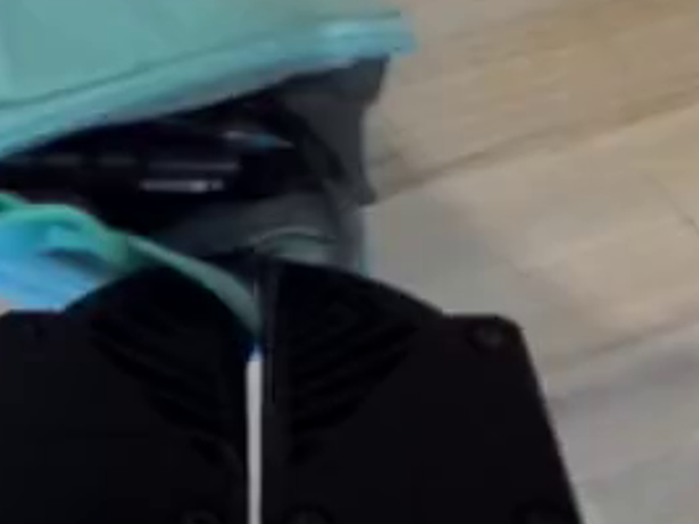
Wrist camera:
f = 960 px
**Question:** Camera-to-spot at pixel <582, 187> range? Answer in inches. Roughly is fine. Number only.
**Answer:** 13

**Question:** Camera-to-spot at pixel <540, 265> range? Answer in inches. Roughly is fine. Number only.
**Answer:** 14

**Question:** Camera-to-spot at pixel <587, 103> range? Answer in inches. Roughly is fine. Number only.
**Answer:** 13

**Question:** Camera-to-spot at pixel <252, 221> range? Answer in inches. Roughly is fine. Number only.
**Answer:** 9

